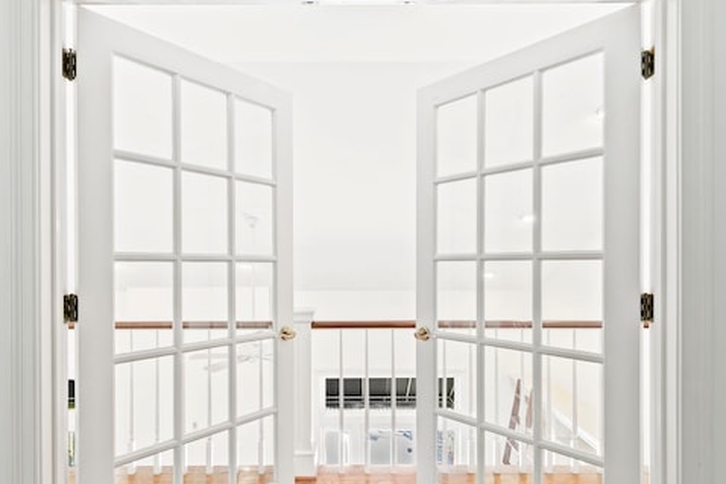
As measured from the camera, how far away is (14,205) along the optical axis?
1223 mm

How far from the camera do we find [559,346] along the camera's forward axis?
5.17 feet

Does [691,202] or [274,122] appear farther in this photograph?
[274,122]

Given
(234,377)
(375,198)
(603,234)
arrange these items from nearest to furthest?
(603,234)
(234,377)
(375,198)

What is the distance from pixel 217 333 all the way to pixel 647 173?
62.1 inches

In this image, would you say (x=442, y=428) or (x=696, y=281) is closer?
(x=696, y=281)

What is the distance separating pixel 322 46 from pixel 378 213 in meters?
1.37

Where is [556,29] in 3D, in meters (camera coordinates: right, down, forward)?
(1.12, -1.22, 2.79)

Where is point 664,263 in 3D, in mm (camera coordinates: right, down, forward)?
(819, 60, 1290)

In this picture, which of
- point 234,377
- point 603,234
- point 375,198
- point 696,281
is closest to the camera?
point 696,281

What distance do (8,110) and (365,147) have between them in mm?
2606

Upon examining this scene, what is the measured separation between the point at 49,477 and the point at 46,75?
1097mm

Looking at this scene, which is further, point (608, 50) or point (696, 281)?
point (608, 50)

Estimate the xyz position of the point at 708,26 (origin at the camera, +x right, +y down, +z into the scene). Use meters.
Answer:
(0.90, -0.56, 1.27)

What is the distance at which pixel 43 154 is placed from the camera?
4.10 ft

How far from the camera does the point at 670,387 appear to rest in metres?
1.25

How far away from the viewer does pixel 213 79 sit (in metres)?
1.76

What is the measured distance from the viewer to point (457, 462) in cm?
185

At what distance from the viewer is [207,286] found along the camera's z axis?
1721mm

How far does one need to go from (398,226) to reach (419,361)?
2.02 meters

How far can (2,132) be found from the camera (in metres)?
1.23

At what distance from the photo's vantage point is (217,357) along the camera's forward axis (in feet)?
5.70

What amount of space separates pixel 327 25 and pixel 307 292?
2344 millimetres
